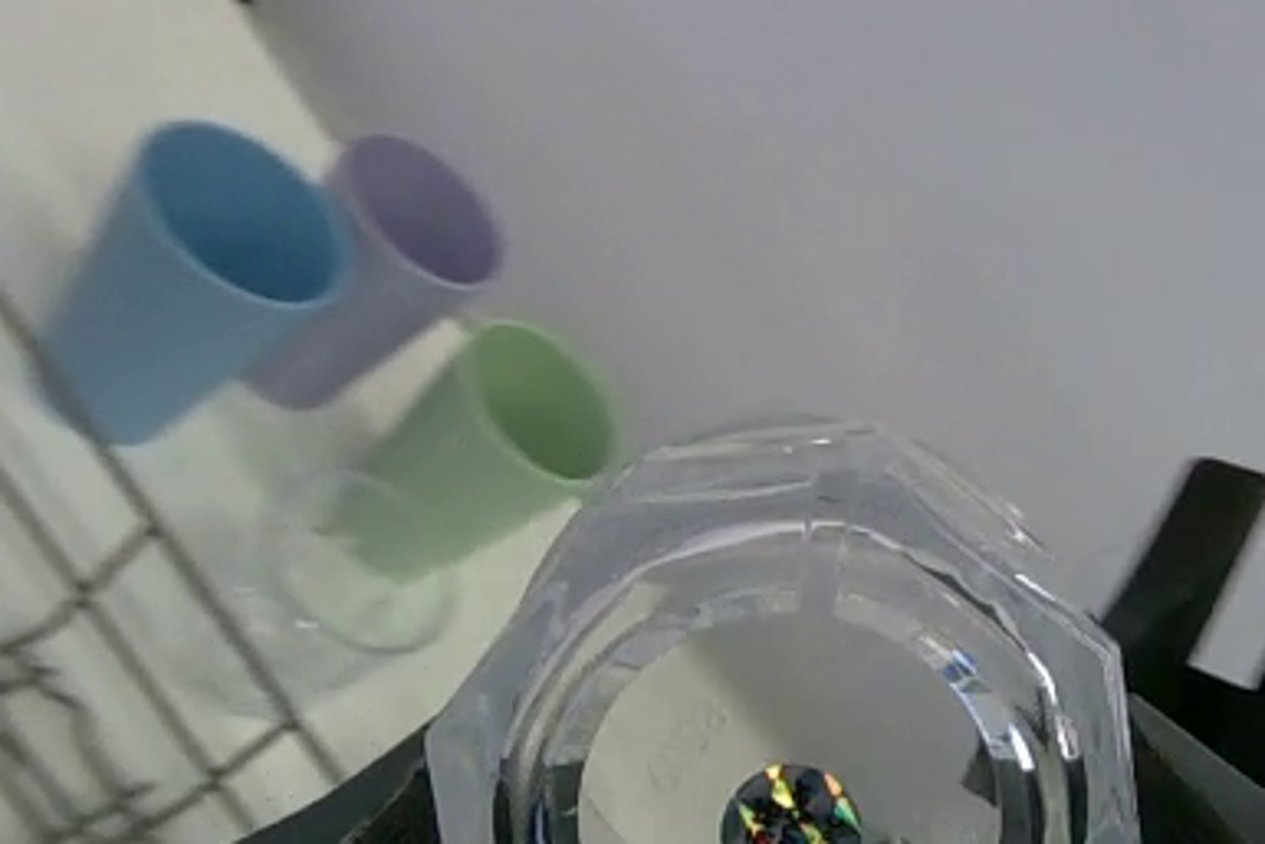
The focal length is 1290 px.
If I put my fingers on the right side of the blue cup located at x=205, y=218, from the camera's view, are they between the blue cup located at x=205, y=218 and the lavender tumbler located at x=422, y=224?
yes
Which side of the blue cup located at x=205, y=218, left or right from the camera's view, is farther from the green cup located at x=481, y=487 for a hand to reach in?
left
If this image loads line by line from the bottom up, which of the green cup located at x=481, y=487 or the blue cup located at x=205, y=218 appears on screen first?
the green cup
